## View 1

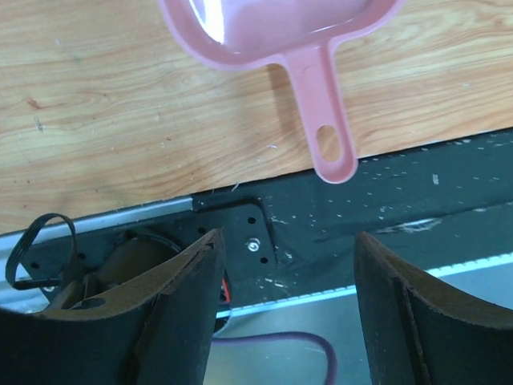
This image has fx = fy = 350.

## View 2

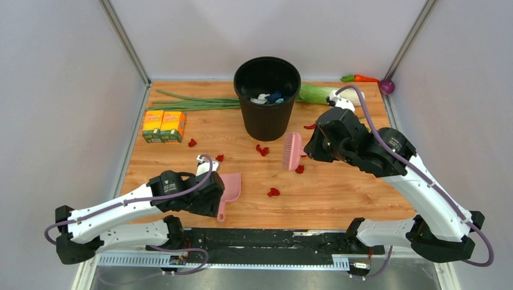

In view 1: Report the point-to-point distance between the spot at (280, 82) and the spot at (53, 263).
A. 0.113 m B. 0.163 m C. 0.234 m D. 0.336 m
C
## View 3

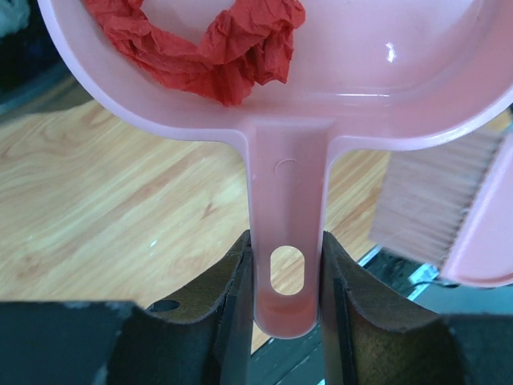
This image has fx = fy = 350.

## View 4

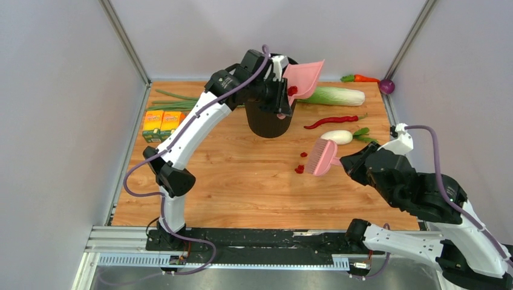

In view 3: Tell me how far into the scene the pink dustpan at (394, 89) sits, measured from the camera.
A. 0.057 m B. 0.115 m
B
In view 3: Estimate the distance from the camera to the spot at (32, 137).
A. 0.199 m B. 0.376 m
B
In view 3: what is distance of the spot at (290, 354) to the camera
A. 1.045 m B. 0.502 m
B
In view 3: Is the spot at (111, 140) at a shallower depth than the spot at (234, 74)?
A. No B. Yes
A
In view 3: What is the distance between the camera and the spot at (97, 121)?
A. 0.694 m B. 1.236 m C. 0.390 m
C
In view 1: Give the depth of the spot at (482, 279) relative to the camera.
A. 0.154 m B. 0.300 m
B
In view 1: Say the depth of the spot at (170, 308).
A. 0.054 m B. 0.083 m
B
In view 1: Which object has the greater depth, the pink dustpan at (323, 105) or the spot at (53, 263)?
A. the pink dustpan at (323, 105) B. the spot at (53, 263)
B
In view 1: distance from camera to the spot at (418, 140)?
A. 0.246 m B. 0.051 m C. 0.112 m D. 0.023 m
A
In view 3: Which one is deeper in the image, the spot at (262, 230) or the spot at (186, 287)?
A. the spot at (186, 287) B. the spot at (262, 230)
B
